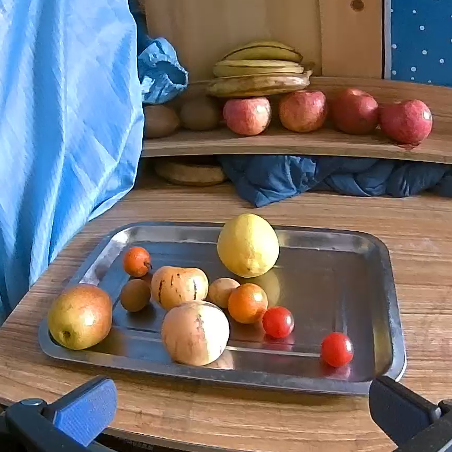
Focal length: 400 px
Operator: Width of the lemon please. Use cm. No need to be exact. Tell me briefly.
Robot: The lemon: about 5 cm.
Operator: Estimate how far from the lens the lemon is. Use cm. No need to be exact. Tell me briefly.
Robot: Roughly 34 cm.
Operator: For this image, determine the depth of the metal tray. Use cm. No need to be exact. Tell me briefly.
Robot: 37 cm or so.
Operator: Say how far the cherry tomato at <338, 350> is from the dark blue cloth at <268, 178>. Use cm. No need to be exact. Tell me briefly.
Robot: 28 cm or so.
